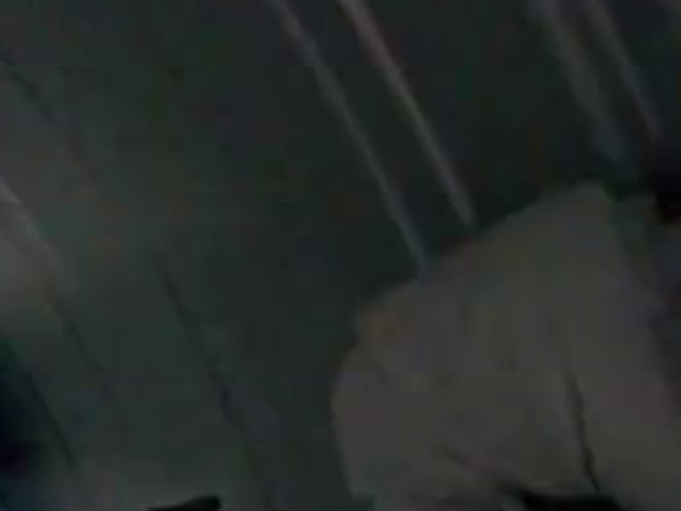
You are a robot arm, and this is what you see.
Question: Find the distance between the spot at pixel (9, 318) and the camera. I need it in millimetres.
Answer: Around 241 mm.

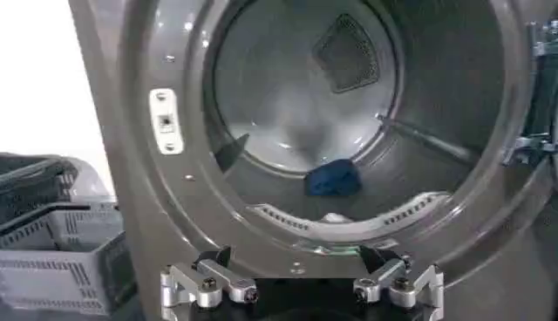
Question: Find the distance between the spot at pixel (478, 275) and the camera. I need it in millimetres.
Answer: Around 221 mm.

